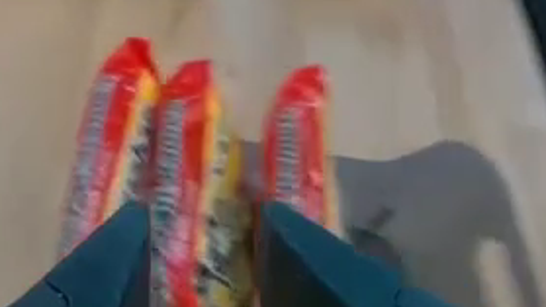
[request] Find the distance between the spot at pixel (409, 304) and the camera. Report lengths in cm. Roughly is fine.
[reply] ~7 cm.
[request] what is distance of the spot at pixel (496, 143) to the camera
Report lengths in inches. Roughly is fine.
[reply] ~18 in.
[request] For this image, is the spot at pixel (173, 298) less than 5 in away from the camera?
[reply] No.
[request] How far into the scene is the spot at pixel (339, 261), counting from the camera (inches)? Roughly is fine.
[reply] ~3 in.
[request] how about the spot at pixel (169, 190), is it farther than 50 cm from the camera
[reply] No.
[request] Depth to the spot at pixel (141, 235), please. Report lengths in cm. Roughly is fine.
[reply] ~9 cm.
